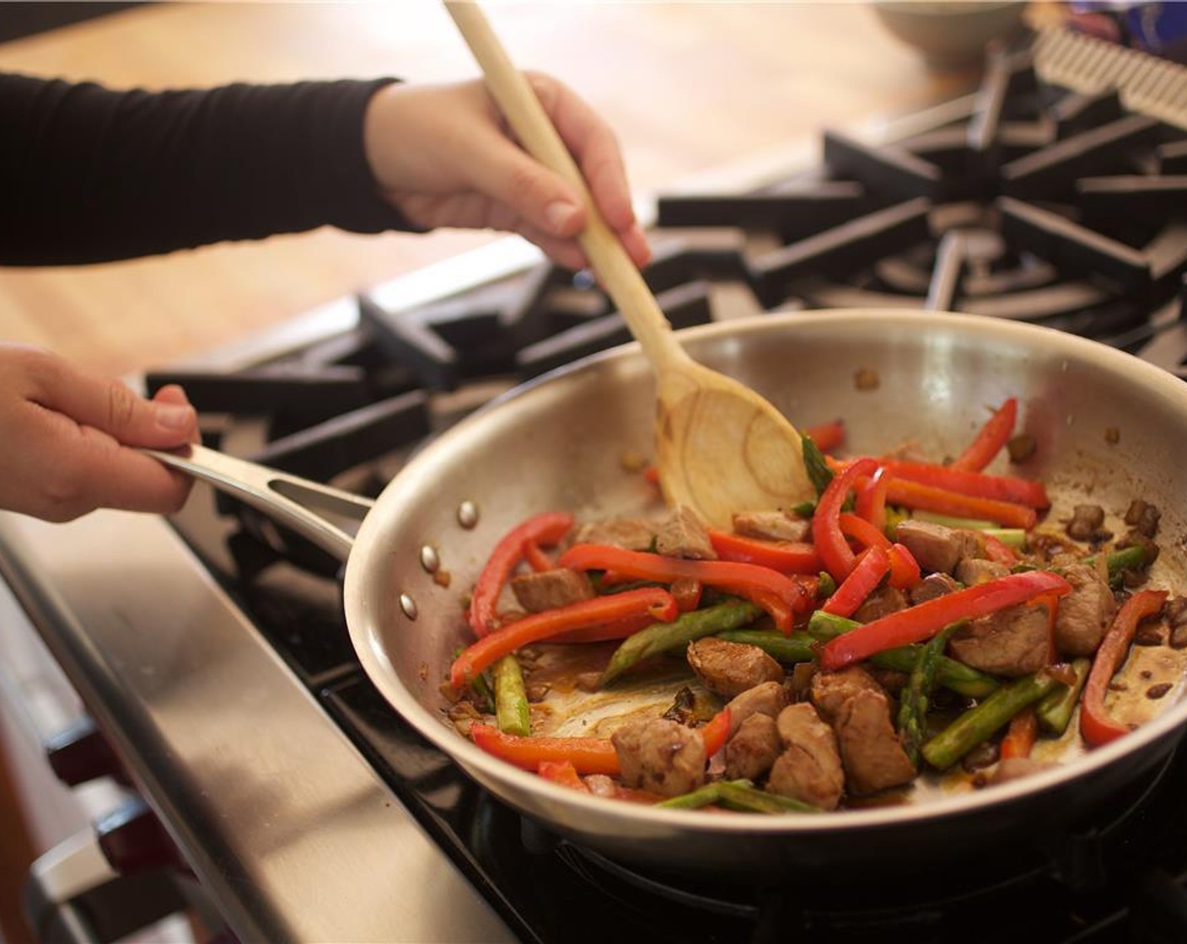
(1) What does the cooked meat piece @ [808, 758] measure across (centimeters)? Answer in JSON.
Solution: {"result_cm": 2.2}
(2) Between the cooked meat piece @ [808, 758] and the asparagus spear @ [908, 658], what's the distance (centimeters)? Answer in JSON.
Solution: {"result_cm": 6.2}
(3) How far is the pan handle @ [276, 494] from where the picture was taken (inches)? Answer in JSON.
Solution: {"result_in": 27.4}
